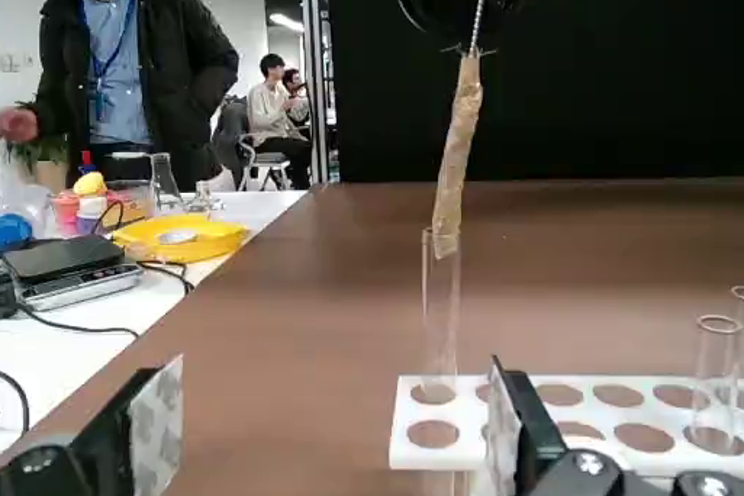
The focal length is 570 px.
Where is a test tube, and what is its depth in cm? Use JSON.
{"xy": [712, 432], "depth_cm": 23.5}
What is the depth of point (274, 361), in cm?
52.3
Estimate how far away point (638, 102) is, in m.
1.340
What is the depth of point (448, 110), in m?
1.418
